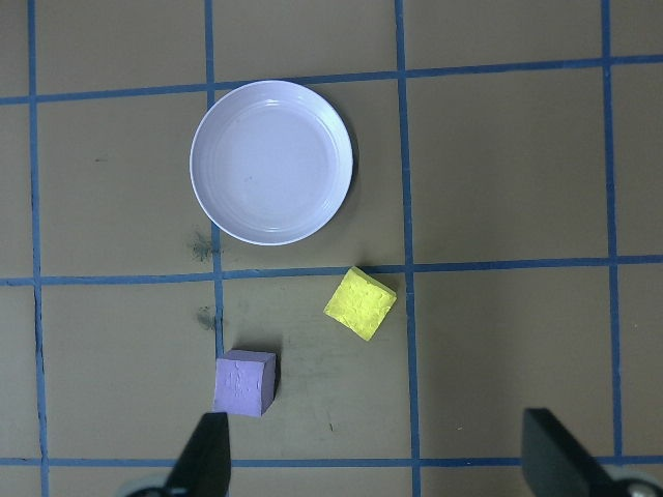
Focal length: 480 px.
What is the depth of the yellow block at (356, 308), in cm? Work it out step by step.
Physical size ≈ 6.1 cm
Opposite edges: (345, 326), (375, 280)
Apparent size = sqrt((375 - 345)^2 + (326 - 280)^2) = 55 px
Depth = focal length * physical size / apparent size = 480 * 6.1 / 55 = 53.2 cm
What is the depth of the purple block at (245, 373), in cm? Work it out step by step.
Physical size ≈ 7.1 cm
Opposite edges: (242, 414), (247, 351)
Apparent size = sqrt((247 - 242)^2 + (414 - 351)^2) = 63 px
Depth = focal length * physical size / apparent size = 480 * 7.1 / 63 = 54.1 cm
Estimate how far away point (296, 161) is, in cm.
59.6
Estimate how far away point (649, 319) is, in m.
0.565
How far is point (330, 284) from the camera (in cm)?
59.6
